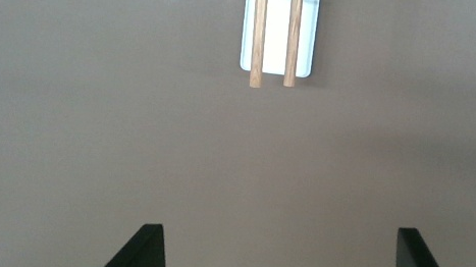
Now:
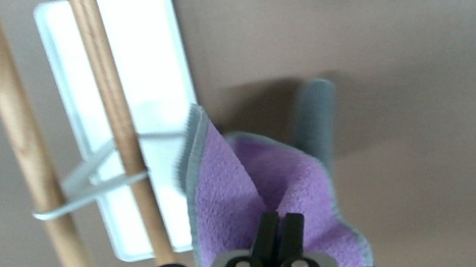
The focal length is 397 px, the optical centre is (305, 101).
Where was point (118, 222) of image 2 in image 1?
[247, 43]
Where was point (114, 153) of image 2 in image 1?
out of view
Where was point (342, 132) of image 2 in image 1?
[399, 31]
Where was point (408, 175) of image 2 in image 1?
[430, 73]
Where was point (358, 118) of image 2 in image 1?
[411, 25]
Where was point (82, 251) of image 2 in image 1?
[265, 11]
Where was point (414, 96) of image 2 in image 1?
[449, 22]
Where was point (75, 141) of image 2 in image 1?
out of view
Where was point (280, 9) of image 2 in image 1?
out of view
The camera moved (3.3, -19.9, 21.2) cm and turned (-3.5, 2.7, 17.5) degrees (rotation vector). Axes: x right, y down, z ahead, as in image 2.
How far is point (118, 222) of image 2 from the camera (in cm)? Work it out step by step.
Same point in image 1: (247, 43)
Lens distortion: small
Without the rotation = (247, 43) rotated by (3.5, -2.7, -17.5) degrees = (209, 41)
Shift in y = 41 - 222 = -181 px
Pixels from centre = 41 - 101 = -60 px
Depth = (focal length × move down - pixels from centre × move ahead) / shift = (397 × (-19.9) - (-60) × 21.2) / (-181) = (-7900.3 - (-1272)) / (-181) = -6628.3 / (-181) = 36.6 cm
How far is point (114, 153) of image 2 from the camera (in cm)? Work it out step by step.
Same point in image 1: out of view, so can't triangulate
Estimated depth ≈ 31.2 cm
